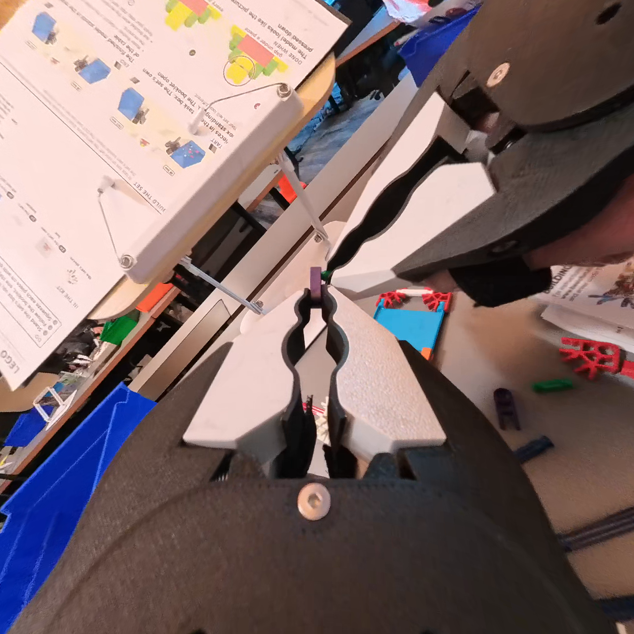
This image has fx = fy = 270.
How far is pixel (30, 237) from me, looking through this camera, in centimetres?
Approximately 24.7 cm.
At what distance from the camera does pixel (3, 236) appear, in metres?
Looks like 0.250 m.
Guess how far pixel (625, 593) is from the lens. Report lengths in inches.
It's 4.2 in away.
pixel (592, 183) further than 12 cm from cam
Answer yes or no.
no
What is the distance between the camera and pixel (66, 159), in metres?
Depth: 0.251 m.
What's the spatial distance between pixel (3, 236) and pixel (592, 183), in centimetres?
About 40.6 cm.
